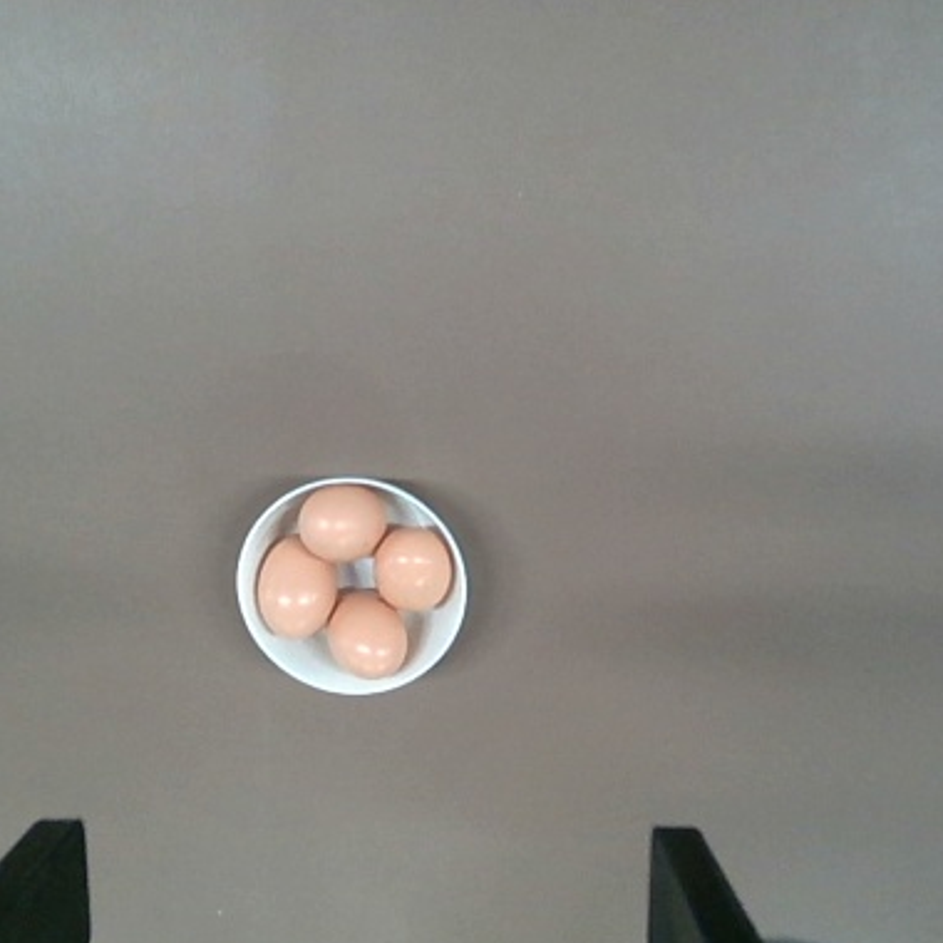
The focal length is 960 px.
What's the distance between the gripper's fingertips and the orange-brown egg seen at [410, 562]? Give it in cm.
about 33.0 centimeters
What is the depth gap between the gripper fingertips and the bowl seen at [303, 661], along the approach direction only? Give it in cm.
about 34.7 centimeters
